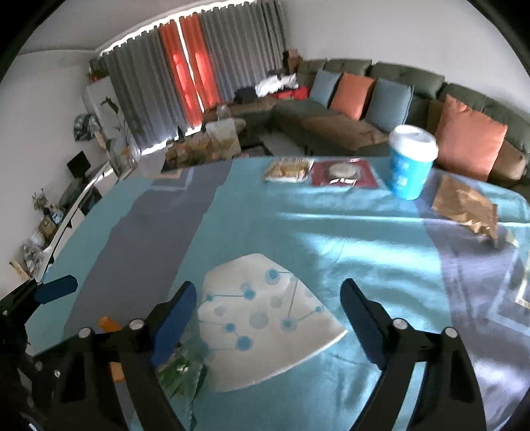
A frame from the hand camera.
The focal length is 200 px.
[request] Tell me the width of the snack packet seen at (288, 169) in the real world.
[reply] roughly 6 centimeters
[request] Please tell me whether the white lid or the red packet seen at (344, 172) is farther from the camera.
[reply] the red packet
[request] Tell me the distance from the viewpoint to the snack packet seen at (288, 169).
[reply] roughly 26 centimeters
